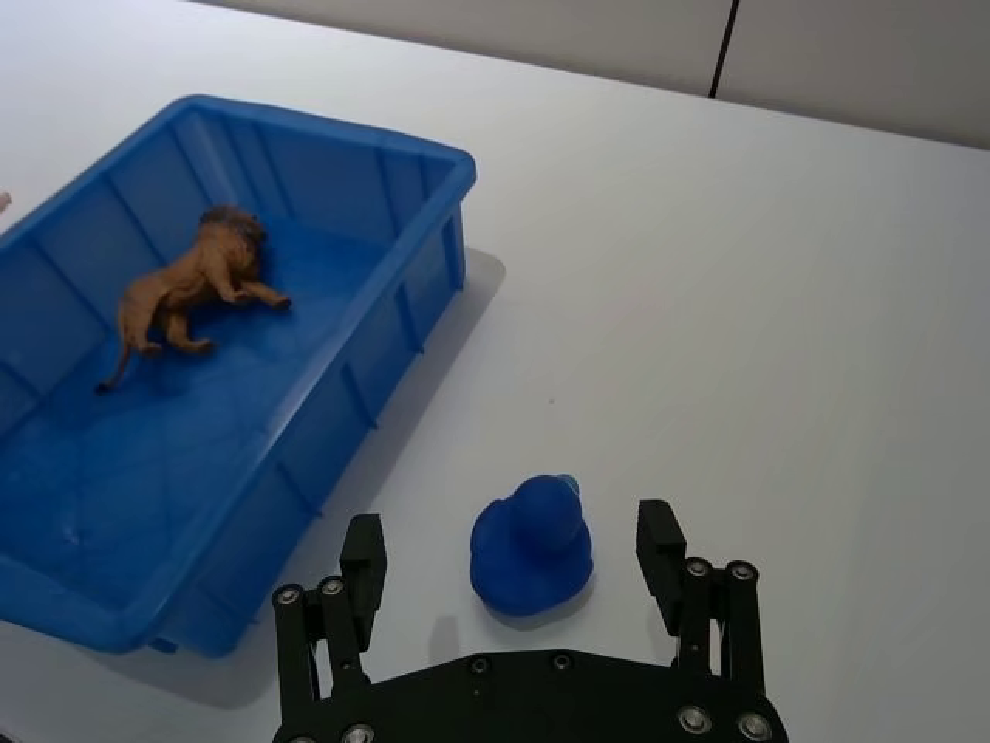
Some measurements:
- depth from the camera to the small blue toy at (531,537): 21.1 centimeters
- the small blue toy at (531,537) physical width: 4.3 centimeters
